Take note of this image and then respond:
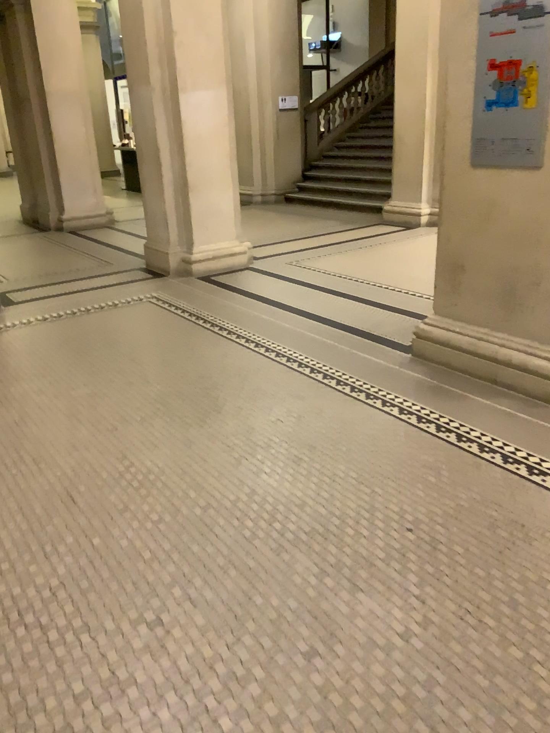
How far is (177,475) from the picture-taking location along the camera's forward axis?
273cm

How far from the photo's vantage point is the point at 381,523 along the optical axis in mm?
2336

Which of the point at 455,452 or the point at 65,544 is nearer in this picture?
the point at 65,544

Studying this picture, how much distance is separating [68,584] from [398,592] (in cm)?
112

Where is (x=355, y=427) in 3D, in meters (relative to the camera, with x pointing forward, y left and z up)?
(3.09, -0.41, -0.35)

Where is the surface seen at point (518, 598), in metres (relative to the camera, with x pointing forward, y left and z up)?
(1.95, -0.78, -0.77)

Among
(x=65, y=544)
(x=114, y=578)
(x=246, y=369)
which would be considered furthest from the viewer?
(x=246, y=369)

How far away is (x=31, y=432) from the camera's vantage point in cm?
319

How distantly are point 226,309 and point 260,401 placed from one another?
5.62 feet

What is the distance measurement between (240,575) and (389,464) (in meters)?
0.94

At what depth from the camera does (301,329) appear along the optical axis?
4.49 meters

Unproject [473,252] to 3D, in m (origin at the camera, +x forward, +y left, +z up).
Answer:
(3.51, -1.14, 0.61)

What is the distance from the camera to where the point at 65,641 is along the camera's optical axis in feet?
6.14

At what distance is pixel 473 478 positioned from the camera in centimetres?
259

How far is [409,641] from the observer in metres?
1.81

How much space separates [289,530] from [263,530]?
99 mm

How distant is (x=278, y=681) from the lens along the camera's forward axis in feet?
5.59

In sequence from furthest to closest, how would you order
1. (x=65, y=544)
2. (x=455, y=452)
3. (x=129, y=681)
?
(x=455, y=452), (x=65, y=544), (x=129, y=681)

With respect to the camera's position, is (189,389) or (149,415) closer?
(149,415)

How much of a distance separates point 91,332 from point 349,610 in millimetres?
3316

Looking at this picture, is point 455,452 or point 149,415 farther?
point 149,415

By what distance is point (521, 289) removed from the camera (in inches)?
128

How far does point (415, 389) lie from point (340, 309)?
1.54 meters
